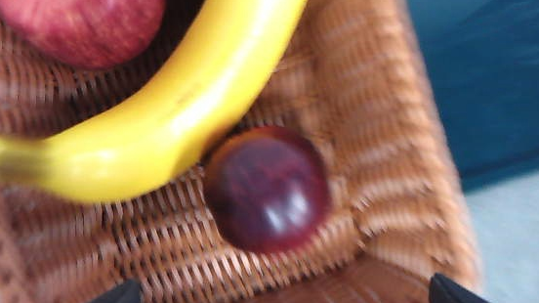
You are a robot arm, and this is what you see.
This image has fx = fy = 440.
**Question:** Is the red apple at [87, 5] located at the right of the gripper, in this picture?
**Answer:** No

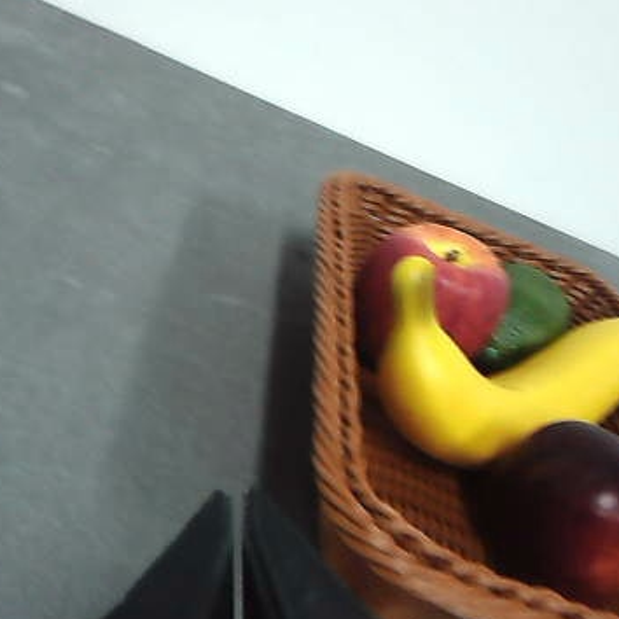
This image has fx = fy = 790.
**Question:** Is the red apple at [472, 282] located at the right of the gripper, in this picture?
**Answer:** Yes

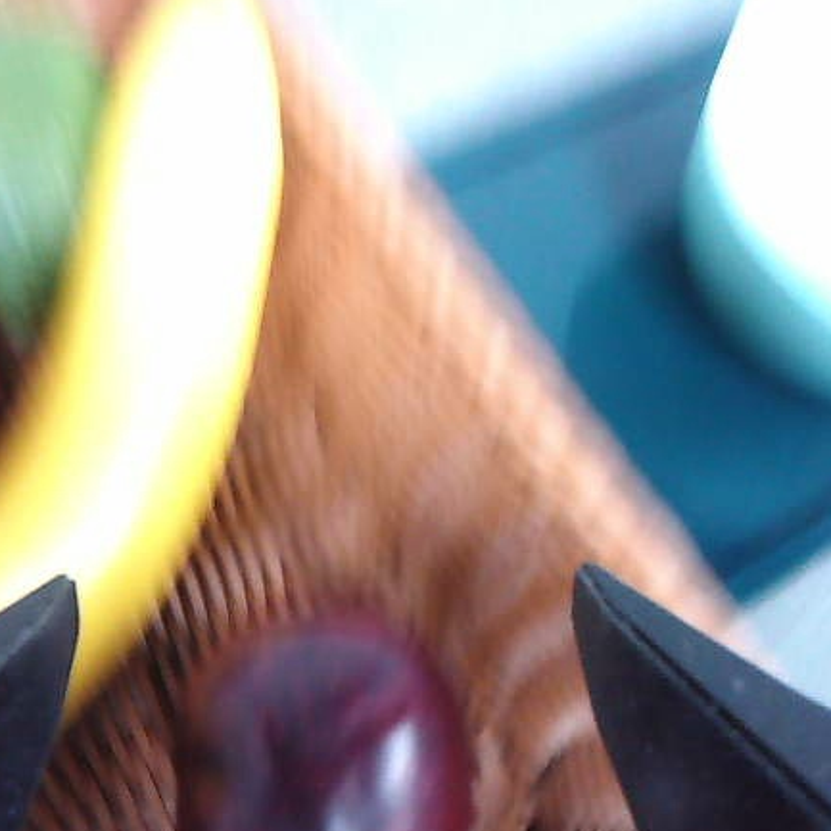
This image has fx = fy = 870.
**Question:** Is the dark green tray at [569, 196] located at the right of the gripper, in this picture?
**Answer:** Yes

